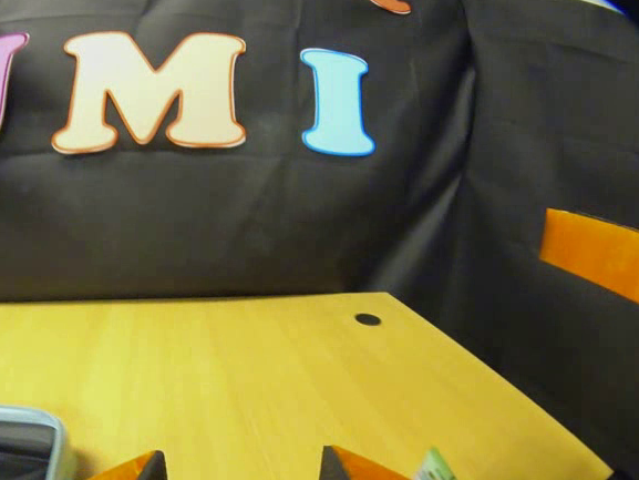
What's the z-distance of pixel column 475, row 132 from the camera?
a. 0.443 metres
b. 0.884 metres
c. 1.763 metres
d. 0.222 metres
b
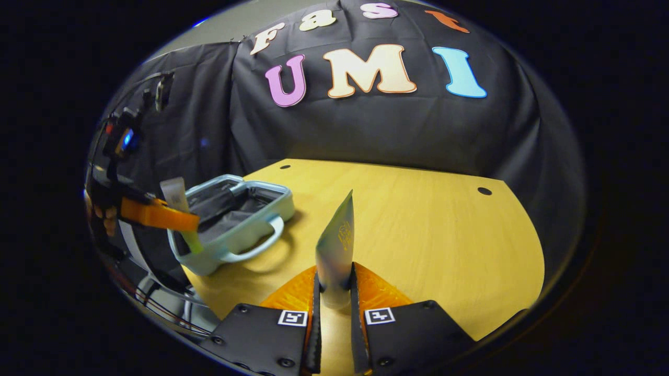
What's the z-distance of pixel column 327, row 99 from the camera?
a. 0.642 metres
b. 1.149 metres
a
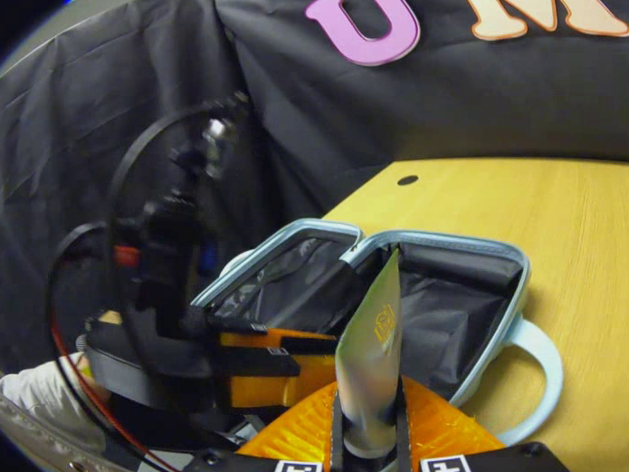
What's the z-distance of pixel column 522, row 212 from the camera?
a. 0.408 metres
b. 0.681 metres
a
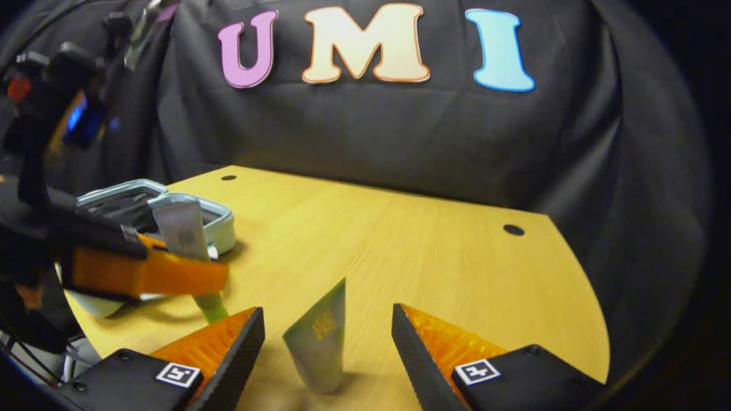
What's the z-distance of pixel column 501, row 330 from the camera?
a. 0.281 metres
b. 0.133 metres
a
